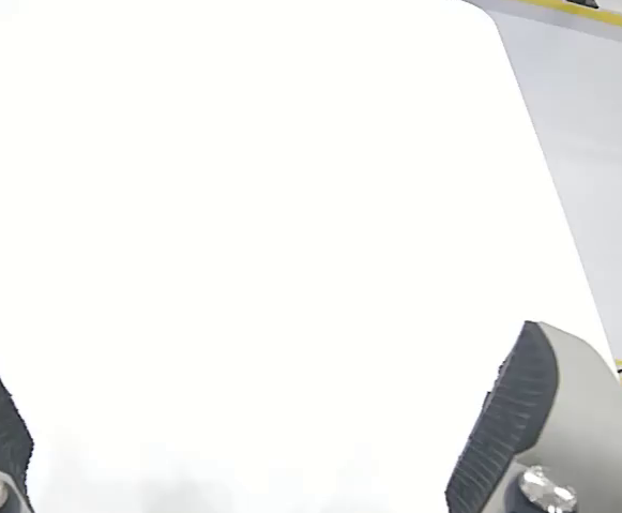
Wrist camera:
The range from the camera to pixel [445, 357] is 9 inches.
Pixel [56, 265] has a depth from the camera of 9 inches.
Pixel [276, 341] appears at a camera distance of 9 inches.
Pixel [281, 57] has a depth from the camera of 14 inches.
